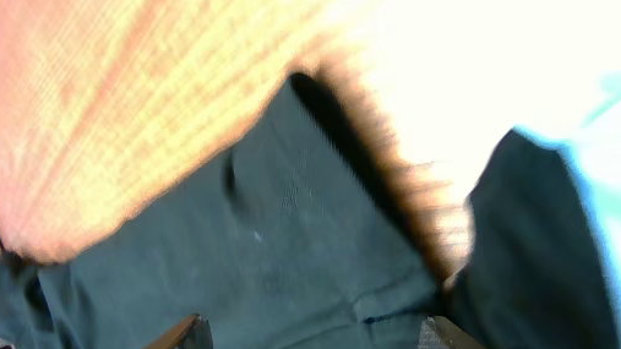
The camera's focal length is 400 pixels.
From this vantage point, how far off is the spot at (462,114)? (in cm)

13.1 cm.

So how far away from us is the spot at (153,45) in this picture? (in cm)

22.2 cm.

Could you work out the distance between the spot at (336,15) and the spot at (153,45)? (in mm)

120 mm.

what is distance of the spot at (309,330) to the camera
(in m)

0.184 m.

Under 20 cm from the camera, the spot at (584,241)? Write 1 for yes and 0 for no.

1

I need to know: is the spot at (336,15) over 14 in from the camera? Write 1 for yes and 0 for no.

0

